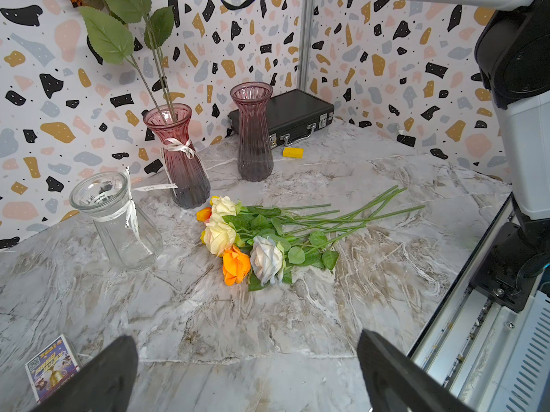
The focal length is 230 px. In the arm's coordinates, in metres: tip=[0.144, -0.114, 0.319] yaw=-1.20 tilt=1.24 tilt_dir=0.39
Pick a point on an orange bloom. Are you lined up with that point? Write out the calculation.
Orange bloom: pixel (236, 266)
Spot straight below the gripper: below the image
Offset right in the image: about -0.038 m
Offset up in the image: about 0.206 m
Image right, in the arm's axes = (cos(yaw), sin(yaw)) = (cos(-1.20), sin(-1.20)) = (0.362, -0.932)
Image up, in the arm's axes = (-sin(yaw), cos(yaw)) = (0.932, 0.362)
Move = offset right * image right + offset up * image up = -0.038 * (0.362, -0.932) + 0.206 * (0.932, 0.362) = (0.178, 0.110) m
New position = tip + move = (0.144, -0.114) + (0.178, 0.110) = (0.322, -0.004) m
Length of the move = sqrt(0.178^2 + 0.110^2) = 0.209 m
Lined up (within 0.02 m)? 0.209 >= 0.02, so no
